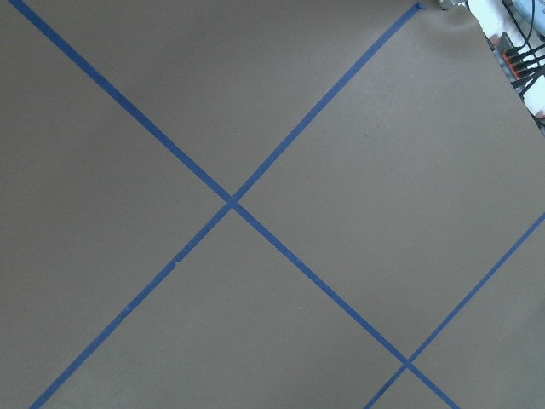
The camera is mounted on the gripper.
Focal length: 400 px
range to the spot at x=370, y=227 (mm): 561
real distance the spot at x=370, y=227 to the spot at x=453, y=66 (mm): 247
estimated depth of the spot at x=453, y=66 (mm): 540
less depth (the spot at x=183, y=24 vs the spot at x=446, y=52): spot at x=183, y=24
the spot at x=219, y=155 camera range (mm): 485
